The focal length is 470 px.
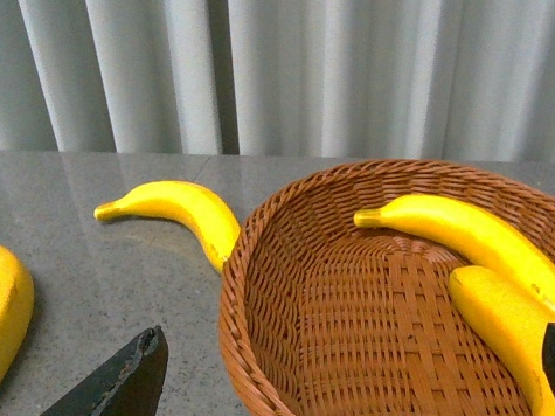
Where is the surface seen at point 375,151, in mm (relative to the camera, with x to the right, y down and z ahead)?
(139, -80, 658)

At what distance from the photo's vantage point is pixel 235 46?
1.906ft

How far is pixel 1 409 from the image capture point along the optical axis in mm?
275

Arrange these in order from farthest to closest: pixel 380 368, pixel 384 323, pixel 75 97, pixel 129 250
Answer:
1. pixel 75 97
2. pixel 129 250
3. pixel 384 323
4. pixel 380 368

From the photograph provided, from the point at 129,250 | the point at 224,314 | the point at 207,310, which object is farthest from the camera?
the point at 129,250

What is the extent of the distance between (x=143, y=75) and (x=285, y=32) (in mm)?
199

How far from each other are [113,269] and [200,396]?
165mm

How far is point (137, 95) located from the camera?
0.642m

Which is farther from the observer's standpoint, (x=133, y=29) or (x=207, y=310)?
(x=133, y=29)

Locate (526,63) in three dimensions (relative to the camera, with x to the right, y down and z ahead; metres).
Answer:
(0.309, -0.179, 0.567)

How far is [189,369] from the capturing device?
0.296 m

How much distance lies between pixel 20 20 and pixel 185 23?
0.720 feet

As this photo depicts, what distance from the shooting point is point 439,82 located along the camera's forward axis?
1.942 ft

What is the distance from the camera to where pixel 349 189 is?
1.355 feet

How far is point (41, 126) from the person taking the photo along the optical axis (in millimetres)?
682

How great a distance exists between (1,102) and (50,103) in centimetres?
7.6

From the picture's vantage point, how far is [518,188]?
0.373m

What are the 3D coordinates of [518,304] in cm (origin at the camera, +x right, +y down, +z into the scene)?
(14.6, 5.8, 27.1)

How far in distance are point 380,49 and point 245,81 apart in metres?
0.178

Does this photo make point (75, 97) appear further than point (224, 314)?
Yes

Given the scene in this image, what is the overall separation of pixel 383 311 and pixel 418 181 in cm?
14.3

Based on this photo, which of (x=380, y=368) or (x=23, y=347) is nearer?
(x=380, y=368)

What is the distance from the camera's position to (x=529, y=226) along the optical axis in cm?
36.1
